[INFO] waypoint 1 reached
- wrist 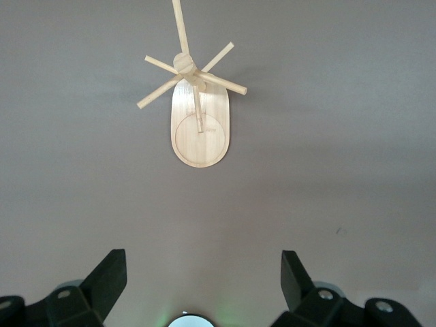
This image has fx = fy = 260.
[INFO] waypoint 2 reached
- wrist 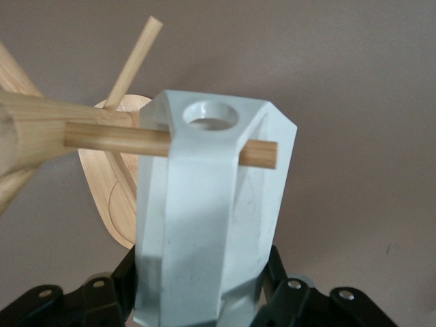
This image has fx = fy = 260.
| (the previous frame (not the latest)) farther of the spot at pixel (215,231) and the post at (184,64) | The spot at pixel (215,231) |
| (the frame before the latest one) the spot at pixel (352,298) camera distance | 72 centimeters |
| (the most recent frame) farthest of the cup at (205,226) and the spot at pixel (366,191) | The spot at pixel (366,191) |
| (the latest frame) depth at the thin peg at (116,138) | 9 centimeters |
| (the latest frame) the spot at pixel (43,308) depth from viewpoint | 10 centimeters |
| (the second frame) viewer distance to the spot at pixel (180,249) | 9 centimeters |
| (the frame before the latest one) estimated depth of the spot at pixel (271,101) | 62 centimeters |
